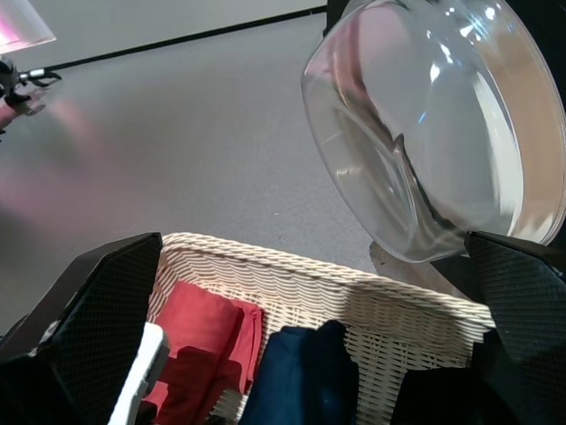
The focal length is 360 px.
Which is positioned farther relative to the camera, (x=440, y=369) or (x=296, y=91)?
(x=296, y=91)

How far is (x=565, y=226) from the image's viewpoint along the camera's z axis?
0.23 m

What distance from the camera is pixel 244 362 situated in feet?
1.07

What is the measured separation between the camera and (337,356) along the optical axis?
300 millimetres

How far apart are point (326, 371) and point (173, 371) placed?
0.13 metres

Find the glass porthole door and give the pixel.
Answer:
(428, 130)

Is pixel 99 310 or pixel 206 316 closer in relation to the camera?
pixel 99 310

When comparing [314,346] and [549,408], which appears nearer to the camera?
[549,408]

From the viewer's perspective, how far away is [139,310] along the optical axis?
0.09 metres

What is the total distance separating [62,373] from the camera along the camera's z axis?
0.208 ft

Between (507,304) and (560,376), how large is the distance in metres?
0.02

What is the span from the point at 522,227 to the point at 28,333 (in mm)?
279

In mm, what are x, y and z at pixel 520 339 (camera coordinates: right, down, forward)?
(58, 31, 86)

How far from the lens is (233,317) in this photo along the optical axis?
34.0cm

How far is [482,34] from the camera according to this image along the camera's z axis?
0.22m

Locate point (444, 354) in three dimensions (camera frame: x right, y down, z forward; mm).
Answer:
(150, 132, 325)

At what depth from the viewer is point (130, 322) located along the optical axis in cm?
8.6

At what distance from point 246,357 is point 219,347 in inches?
1.10
